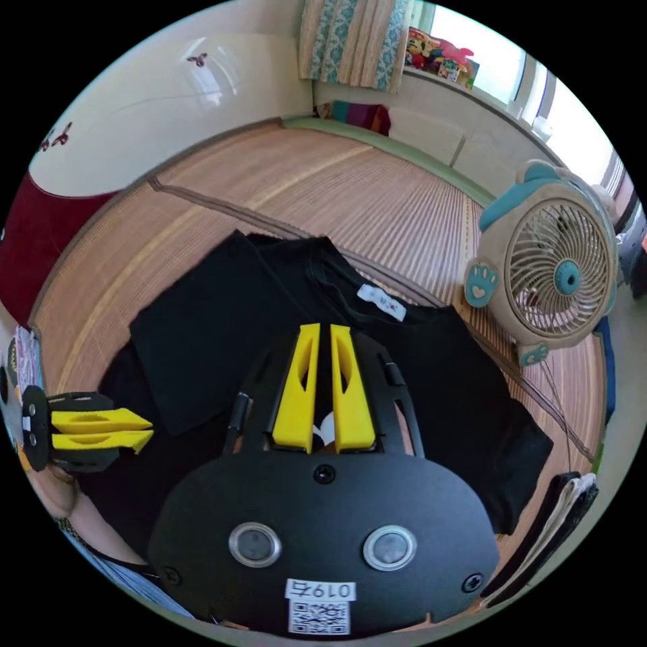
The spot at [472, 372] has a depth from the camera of 25.4 centimetres.
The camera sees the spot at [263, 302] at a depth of 28.5 centimetres.
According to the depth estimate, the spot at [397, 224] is 40.4 centimetres from the camera.
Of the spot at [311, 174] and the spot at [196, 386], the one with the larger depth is the spot at [311, 174].
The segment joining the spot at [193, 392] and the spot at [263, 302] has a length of 17.2 centimetres.
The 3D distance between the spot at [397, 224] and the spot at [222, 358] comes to 46.7 centimetres.
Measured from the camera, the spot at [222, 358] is 24.7 centimetres away.
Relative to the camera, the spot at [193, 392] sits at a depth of 22.4 centimetres.
